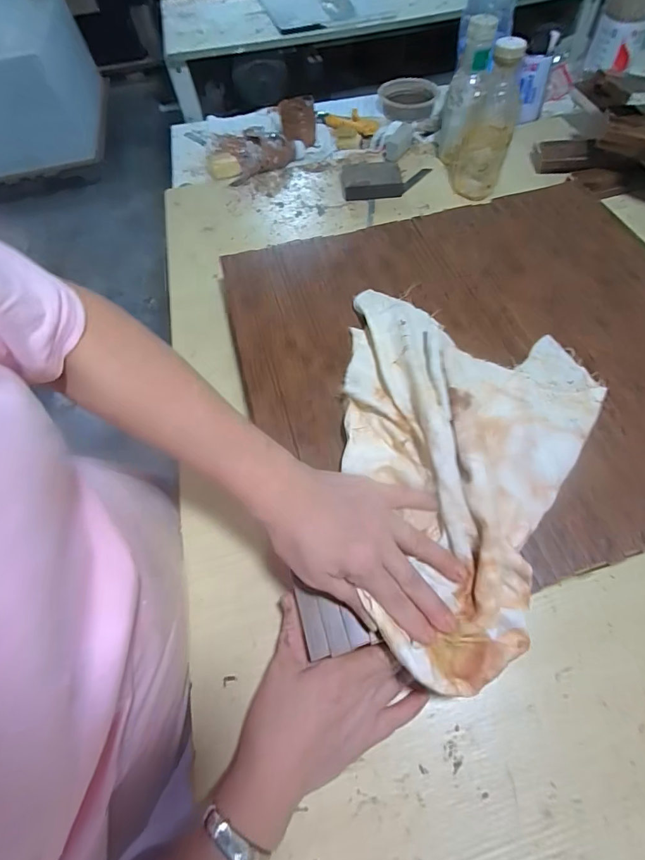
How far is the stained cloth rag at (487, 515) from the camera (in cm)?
37.6
